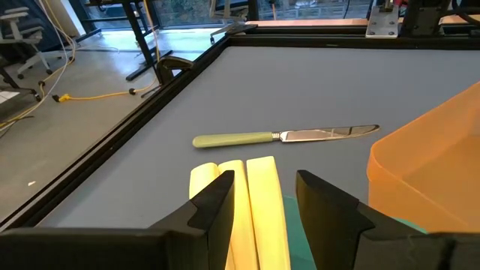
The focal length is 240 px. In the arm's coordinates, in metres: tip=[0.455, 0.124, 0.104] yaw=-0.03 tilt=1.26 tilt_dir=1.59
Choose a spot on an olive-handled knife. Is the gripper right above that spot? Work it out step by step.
Olive-handled knife: pixel (285, 138)
Where the gripper would land: (269, 217)
Gap right in the picture ≈ 0.026 m
Gap up in the picture ≈ 0.147 m
Picture right, in the arm's axes = (cos(yaw), sin(yaw)) = (cos(-0.03), sin(-0.03)) = (1.000, -0.030)
Picture up, in the arm's axes = (-sin(yaw), cos(yaw)) = (0.030, 1.000)
Move = gap right × picture right + gap up × picture up = 0.026 × (1.000, -0.030) + 0.147 × (0.030, 1.000) = (0.030, 0.146) m
Goal = tip + move = (0.455, 0.124) + (0.030, 0.146) = (0.485, 0.270) m
Length of the move = √(0.030² + 0.146²) = 0.149 m
Lined up (within 0.02 m)? 0.149 ≥ 0.02, so no
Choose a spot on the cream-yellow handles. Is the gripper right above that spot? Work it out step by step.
Cream-yellow handles: pixel (240, 213)
Where the gripper would land: (269, 217)
Gap right in the picture ≈ -0.015 m
Gap up in the picture ≈ 0.004 m
Picture right, in the arm's axes = (cos(yaw), sin(yaw)) = (cos(-0.03), sin(-0.03)) = (1.000, -0.030)
Picture up, in the arm's axes = (-sin(yaw), cos(yaw)) = (0.030, 1.000)
Move = gap right × picture right + gap up × picture up = -0.015 × (1.000, -0.030) + 0.004 × (0.030, 1.000) = (-0.015, 0.004) m
Goal = tip + move = (0.455, 0.124) + (-0.015, 0.004) = (0.440, 0.128) m
Length of the move = √((-0.015)² + 0.004²) = 0.016 m
Lined up (within 0.02 m)? 0.016 < 0.02, so yes
